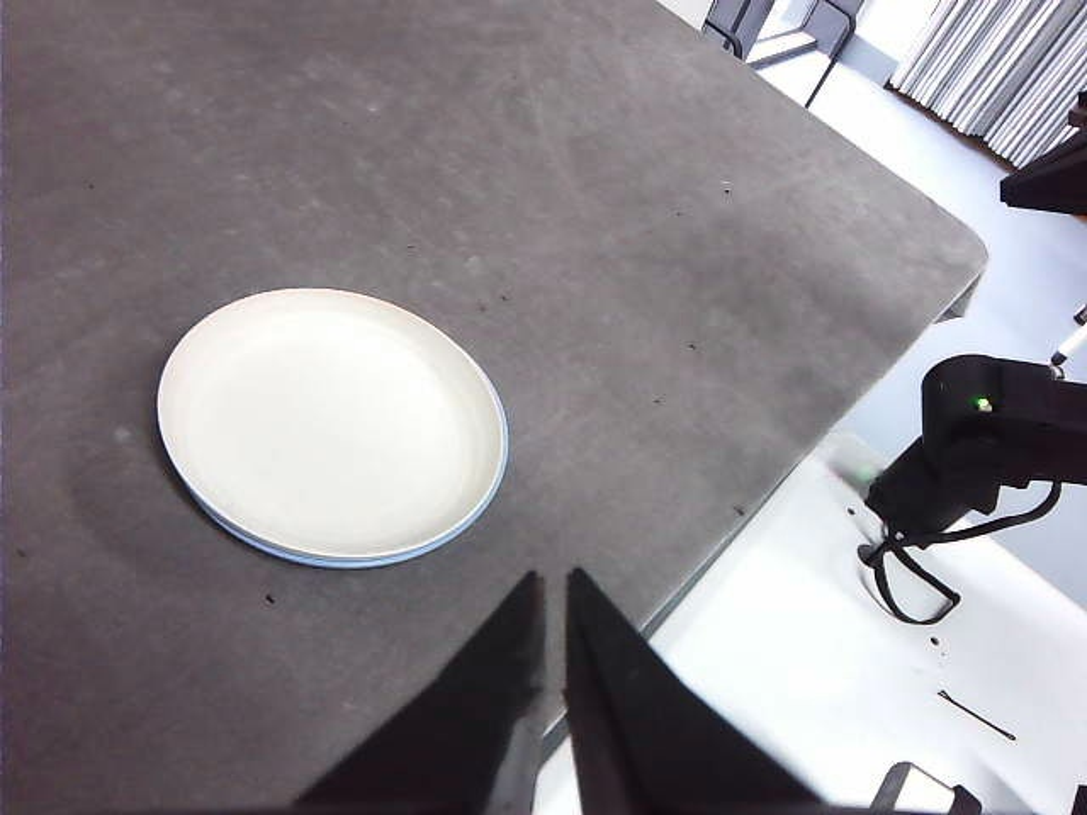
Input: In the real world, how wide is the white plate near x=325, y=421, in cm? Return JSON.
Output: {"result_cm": 20.9}
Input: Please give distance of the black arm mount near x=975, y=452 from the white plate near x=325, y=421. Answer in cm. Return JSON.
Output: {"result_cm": 41.9}
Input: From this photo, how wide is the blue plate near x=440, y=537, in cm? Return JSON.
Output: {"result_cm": 20.9}
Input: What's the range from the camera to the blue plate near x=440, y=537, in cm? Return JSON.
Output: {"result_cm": 45.7}
